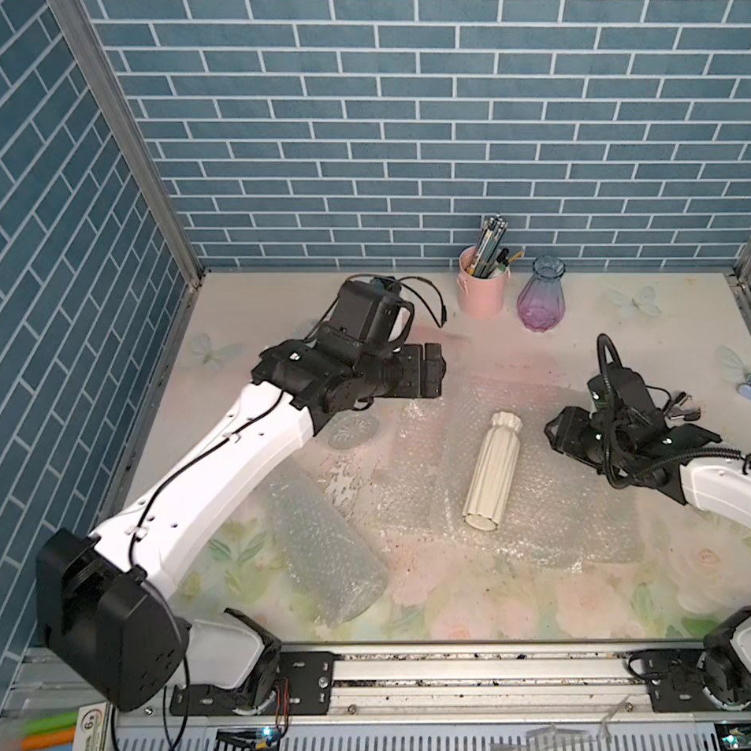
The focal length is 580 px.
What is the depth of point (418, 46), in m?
0.904
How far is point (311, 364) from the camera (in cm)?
53.9
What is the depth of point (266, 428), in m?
0.491
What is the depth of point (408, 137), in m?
1.031
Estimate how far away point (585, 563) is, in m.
0.842
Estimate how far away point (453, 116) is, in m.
0.996
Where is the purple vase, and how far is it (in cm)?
(540, 300), 107.2 cm
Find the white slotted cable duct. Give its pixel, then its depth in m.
(186, 747), 0.712 m
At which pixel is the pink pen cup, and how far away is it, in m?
(483, 297), 1.097 m
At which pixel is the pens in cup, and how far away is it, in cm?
(491, 258), 110.1 cm
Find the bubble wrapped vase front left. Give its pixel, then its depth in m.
(338, 574), 0.765 m
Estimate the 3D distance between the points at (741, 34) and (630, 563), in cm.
81.6
